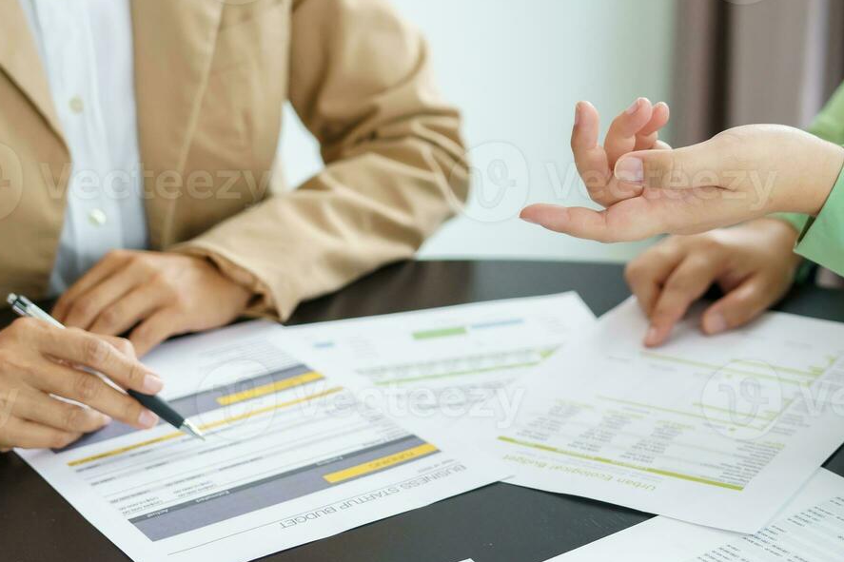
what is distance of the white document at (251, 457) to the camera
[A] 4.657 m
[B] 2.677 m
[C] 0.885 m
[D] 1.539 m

[C]

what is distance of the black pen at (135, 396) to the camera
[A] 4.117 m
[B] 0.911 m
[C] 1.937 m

[B]

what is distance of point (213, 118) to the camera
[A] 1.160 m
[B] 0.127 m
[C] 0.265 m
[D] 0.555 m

[A]

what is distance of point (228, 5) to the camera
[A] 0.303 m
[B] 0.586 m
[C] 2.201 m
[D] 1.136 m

[D]

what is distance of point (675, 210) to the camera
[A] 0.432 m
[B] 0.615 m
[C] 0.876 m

[C]

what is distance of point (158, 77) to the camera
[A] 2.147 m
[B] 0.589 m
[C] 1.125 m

[C]

